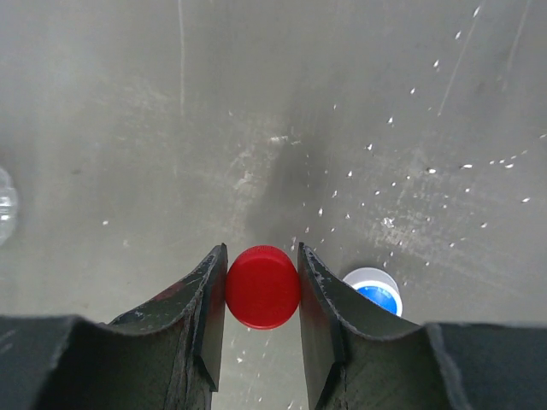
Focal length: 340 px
**Question:** Someone ordered these by distance from the lens, farthest first: the red cap at pixel (262, 282), then the bottle at pixel (8, 194). Is that wrong or correct?
**Answer:** wrong

**Question:** A scan reads the image's pixels row by row starting from the bottom. Which does it reach first, the bottle at pixel (8, 194) or the red cap at pixel (262, 282)?
**Answer:** the red cap

**Question:** As the camera sees it, on which side, right or left, is the red cap at pixel (262, 282) free to be touched without a sideways swipe also catching the bottle at pixel (8, 194)?
**Answer:** right

**Question:** Relative to the red cap at pixel (262, 282), does the bottle at pixel (8, 194) belong to the background or the foreground of the shot?
**Answer:** the background

**Question:** Suppose the bottle at pixel (8, 194) is moved to where the red cap at pixel (262, 282) now sits. Which way does it go in the image, right or left?
**Answer:** right

